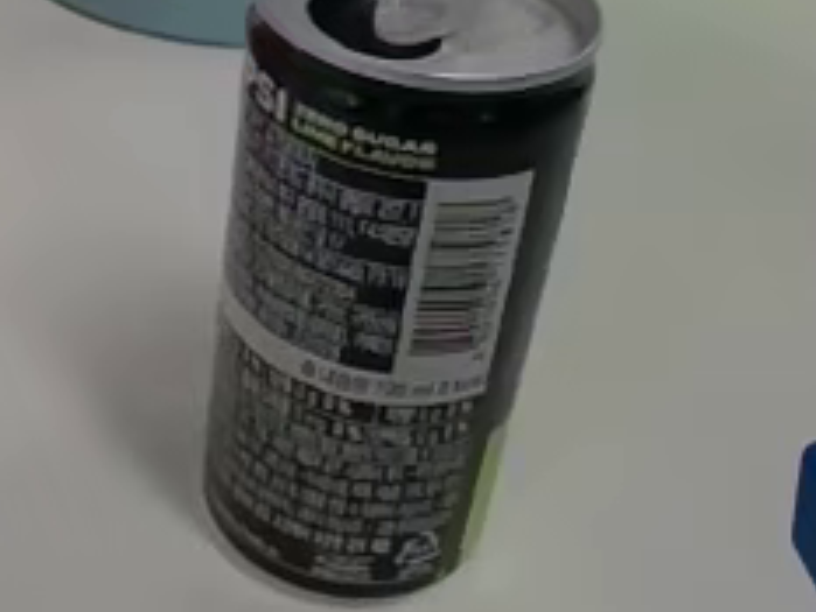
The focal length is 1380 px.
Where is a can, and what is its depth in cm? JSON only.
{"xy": [408, 145], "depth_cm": 18.8}
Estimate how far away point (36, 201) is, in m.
0.332
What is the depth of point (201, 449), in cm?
26.3
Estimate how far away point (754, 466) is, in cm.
27.1
